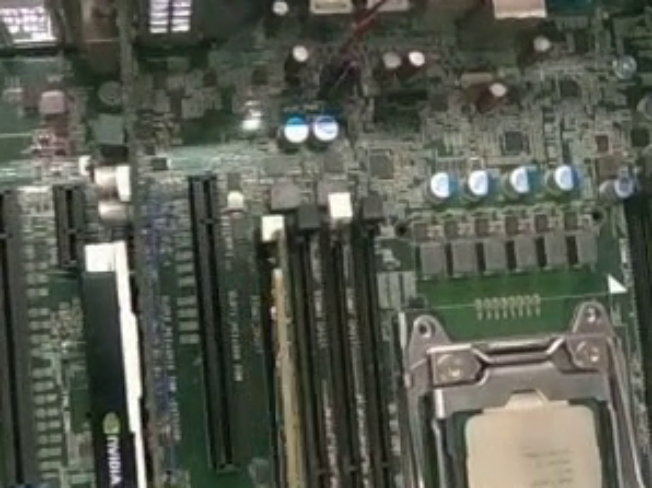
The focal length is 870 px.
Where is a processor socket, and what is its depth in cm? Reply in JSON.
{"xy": [521, 458], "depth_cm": 27.1}
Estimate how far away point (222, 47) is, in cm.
27.7
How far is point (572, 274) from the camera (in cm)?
28.3
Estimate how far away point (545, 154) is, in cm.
28.5
